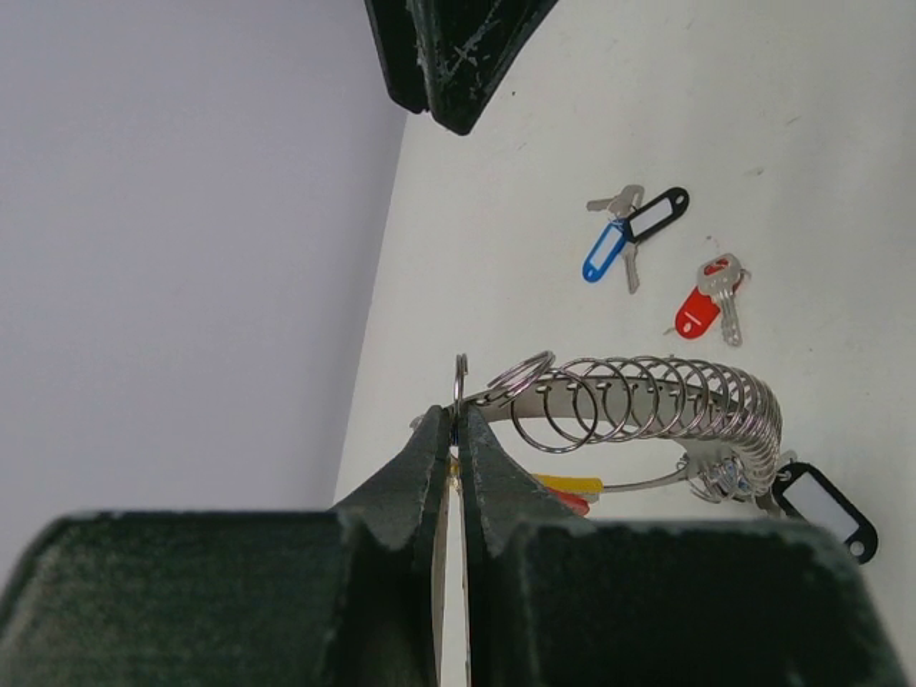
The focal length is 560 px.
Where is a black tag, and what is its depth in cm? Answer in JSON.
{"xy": [806, 494], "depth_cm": 24.9}
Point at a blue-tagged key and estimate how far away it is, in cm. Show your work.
Location: (611, 239)
Endpoints: (586, 280), (624, 221)
Size in pixels = √((624 − 586)² + (280 − 221)²) = 70 px
True size ≈ 4.8 cm
Distance from the camera = focal length × true size / size in pixels = 560 × 4.8 / 70 = 38.4 cm
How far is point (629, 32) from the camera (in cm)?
43.0
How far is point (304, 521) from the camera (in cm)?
3.4
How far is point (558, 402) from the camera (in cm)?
14.6
